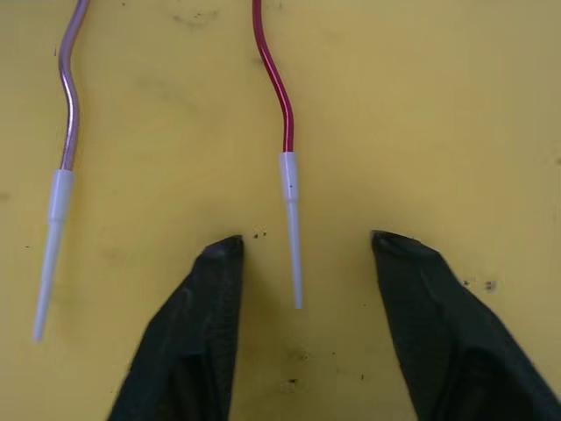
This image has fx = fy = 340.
### How far does the red candle at x=287, y=126 sit from the spot at x=31, y=319? Reply in plain English.
About 0.092 metres apart.

### How far off is the spot at x=87, y=81 from whoever took this picture? Reply in plain English.
0.109 metres.

### From the camera, how far is the red candle at x=287, y=126? Reply in plain English.
I'd say 0.108 metres.

### Find the distance between the spot at x=293, y=388 and the camera. Reply in plain English.
I'd say 0.093 metres.

### Report the depth value at the spot at x=230, y=362. Reply in plain English.
Somewhere near 0.076 metres.

### Estimate, in the real 3D scene, the distance from the spot at x=271, y=118 to the spot at x=339, y=349. Reply in plain English.
About 0.073 metres.

### Estimate how far the spot at x=110, y=193 lies from the spot at x=293, y=388 in the physical scene. Reply in plain English.
Estimated: 0.077 metres.

